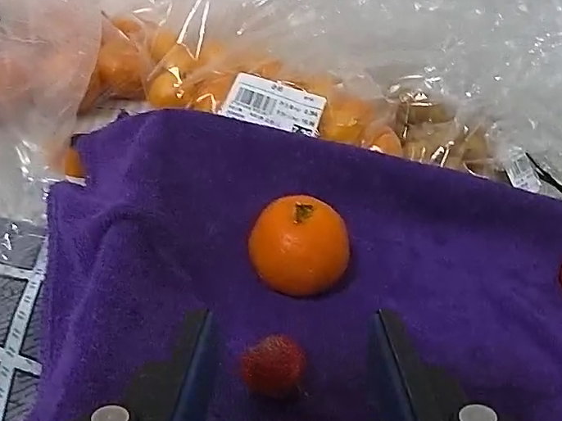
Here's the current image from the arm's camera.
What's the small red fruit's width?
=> approximately 2.2 cm
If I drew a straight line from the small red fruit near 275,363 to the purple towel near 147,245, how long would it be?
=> approximately 6.2 cm
